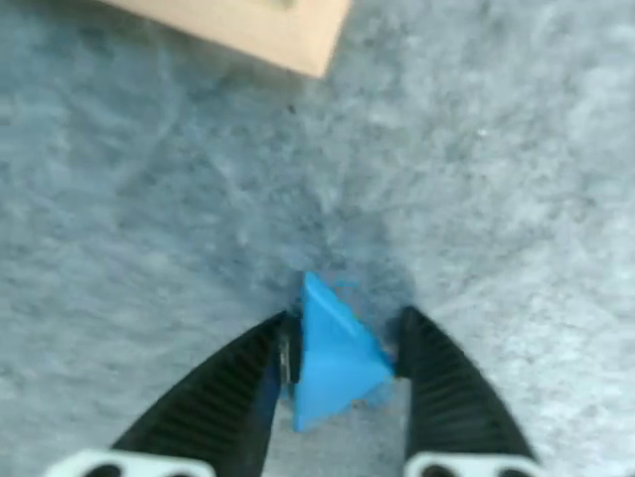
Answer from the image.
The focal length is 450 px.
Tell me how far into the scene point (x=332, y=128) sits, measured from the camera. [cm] about 9.2 cm
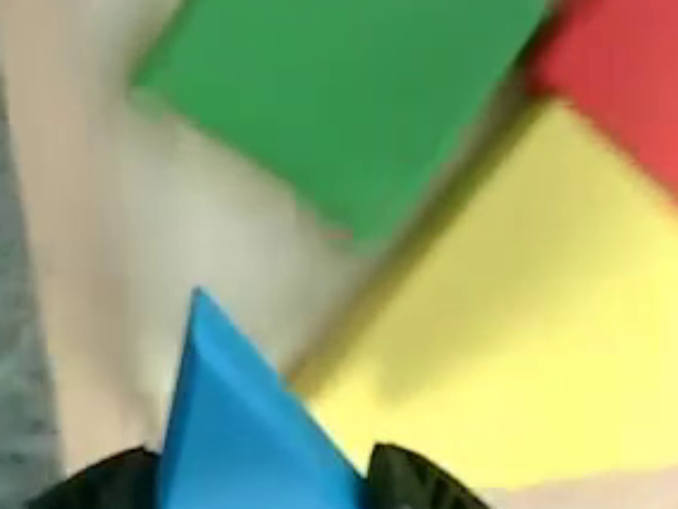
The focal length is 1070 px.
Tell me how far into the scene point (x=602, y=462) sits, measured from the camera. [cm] about 14.7 cm
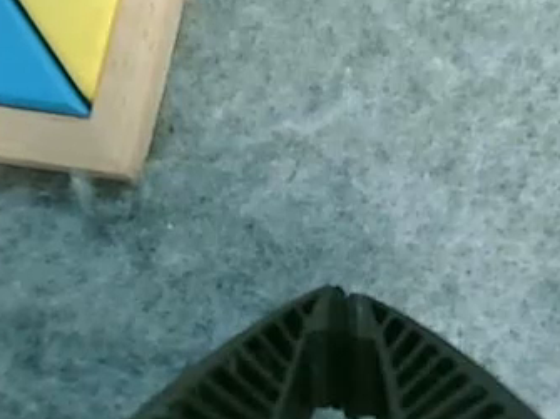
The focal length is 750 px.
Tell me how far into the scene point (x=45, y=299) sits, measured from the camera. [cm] about 14.9 cm
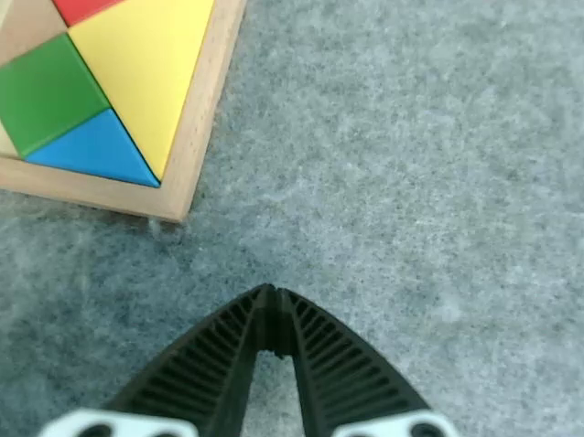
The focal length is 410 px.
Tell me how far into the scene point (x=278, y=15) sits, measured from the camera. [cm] about 16.4 cm
